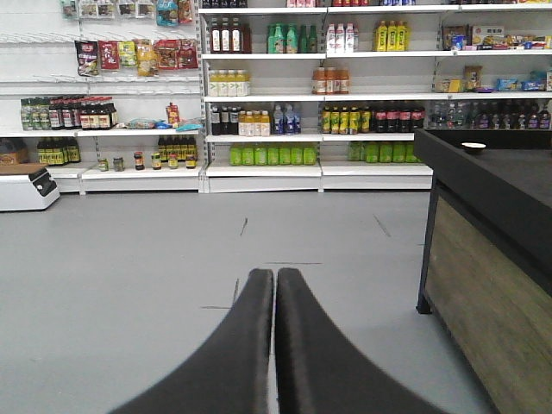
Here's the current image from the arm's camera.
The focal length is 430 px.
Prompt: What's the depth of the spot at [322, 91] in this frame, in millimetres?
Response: About 3241 mm.

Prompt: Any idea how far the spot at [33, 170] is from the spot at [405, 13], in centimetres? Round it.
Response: About 290 cm.

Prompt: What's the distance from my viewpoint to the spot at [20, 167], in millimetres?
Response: About 3053 mm.

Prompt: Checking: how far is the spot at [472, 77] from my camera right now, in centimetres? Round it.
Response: About 326 cm.

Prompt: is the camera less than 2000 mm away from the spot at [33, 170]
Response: No.

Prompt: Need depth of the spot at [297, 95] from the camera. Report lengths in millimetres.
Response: About 3244 mm.

